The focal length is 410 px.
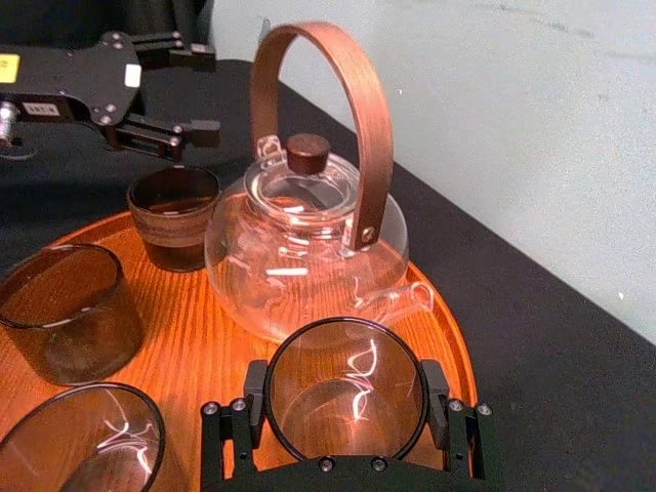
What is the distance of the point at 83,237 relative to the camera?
32.9cm

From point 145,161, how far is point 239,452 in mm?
396

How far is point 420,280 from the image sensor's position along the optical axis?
1.016 feet

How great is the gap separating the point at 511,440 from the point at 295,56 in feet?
1.938

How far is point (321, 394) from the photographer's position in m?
0.207

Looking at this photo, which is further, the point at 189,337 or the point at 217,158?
the point at 217,158

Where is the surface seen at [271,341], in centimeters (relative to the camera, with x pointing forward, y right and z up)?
(26.5, -3.9, -5.9)

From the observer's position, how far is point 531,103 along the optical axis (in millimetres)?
327

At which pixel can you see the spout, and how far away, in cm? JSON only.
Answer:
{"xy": [410, 300], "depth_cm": 20.5}

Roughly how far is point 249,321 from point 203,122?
5.36 inches

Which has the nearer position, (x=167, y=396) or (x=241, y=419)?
(x=241, y=419)

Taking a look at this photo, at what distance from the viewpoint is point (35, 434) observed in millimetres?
171

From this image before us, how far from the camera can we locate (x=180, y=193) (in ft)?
1.102

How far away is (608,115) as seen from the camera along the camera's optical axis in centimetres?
28.3

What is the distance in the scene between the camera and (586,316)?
12.30 inches

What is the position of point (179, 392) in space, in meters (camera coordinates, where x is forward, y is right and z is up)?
(0.243, -0.091, -0.085)

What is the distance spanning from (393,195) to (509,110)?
0.137m

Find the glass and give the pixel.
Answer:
(344, 384)

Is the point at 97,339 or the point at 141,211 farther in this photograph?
the point at 141,211
